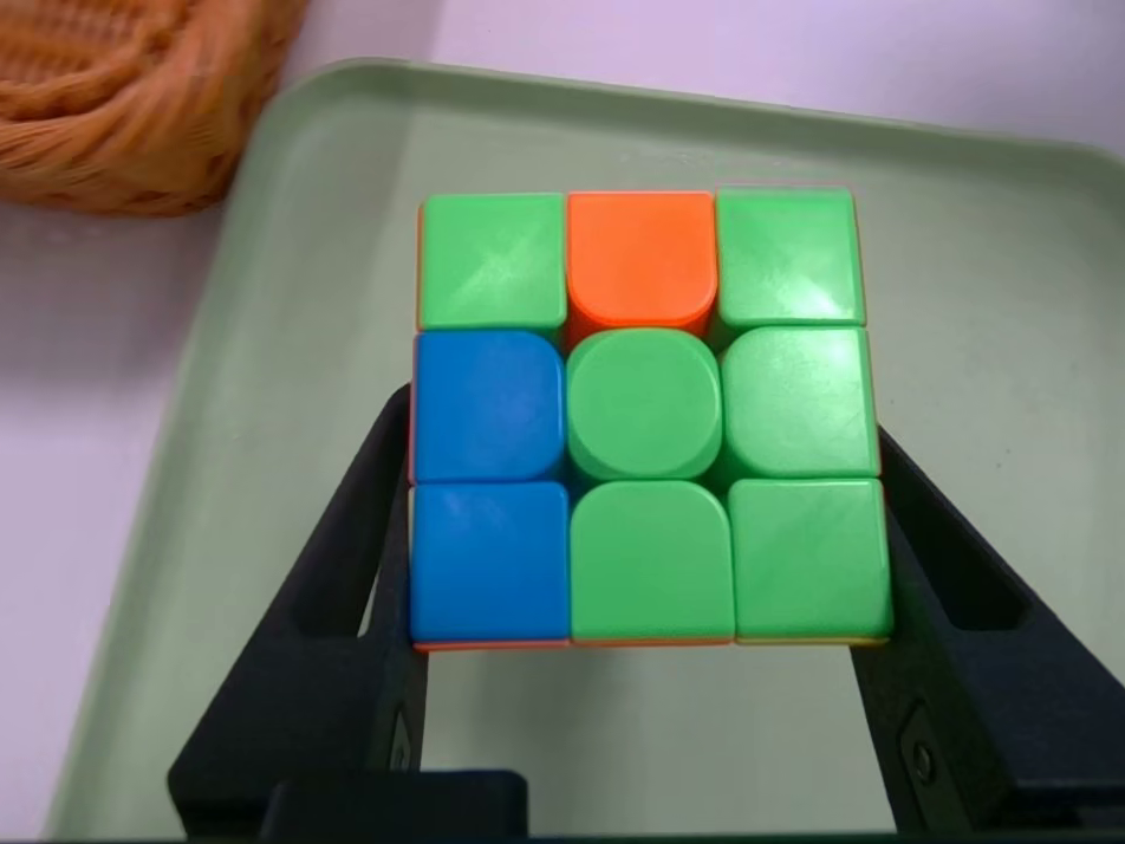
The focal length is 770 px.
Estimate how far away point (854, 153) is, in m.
0.229
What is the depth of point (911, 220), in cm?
22.4
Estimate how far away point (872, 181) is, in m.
0.228
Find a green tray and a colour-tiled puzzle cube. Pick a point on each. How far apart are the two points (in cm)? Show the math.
Green tray: pixel (1047, 354), depth ≈ 21.3 cm
Colour-tiled puzzle cube: pixel (644, 414), depth ≈ 10.0 cm
Offset in the image plane ≈ 12.7 cm
Depth offset = 21.3 - 10.0 = 11.3 cm
Straight-line distance = √(offset in the image plane² + depth offset²) = √(12.7² + 11.3²) = 17.0 cm
